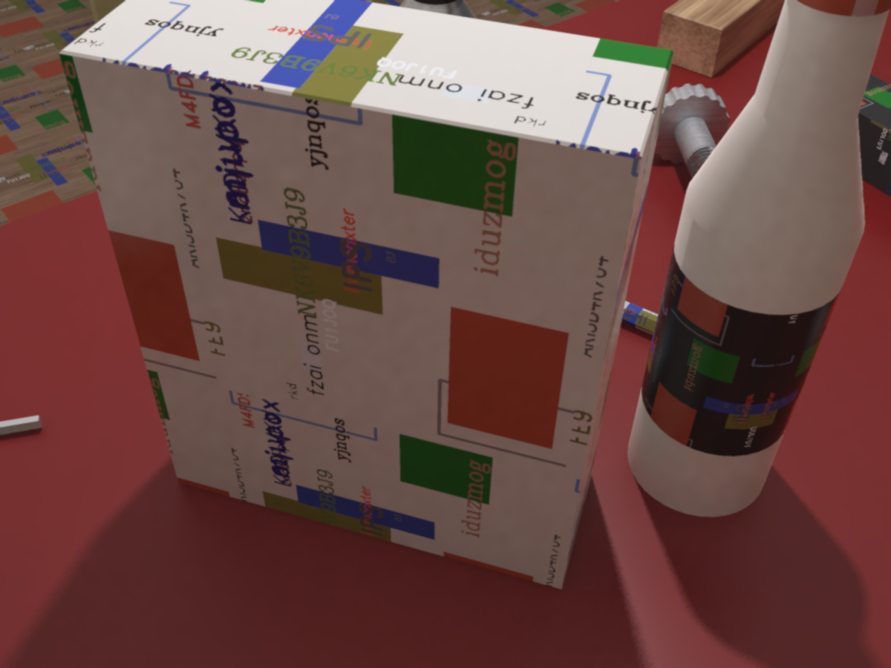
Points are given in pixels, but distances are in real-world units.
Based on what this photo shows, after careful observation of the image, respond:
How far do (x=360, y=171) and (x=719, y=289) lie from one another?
13.4 cm

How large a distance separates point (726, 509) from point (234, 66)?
0.873 ft

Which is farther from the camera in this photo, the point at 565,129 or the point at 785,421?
the point at 785,421

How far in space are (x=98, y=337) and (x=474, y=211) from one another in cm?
27.8

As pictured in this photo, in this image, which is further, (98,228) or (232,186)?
(98,228)

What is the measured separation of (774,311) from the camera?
0.326 meters

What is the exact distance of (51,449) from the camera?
427mm

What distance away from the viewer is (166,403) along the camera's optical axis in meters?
0.377

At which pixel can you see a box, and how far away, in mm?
(375, 256), 292 mm

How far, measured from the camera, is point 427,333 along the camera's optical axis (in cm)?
30.7

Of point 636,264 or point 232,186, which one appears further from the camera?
point 636,264

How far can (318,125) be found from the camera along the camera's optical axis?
0.874 feet

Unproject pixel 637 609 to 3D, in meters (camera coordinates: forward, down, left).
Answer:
(0.374, 0.107, -0.074)

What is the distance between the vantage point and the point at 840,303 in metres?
0.507

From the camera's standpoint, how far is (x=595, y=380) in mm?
298

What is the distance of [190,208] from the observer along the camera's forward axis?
0.993 ft

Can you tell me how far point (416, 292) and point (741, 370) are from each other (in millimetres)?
128

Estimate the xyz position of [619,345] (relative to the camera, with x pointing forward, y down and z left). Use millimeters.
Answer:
(481, 6, -87)
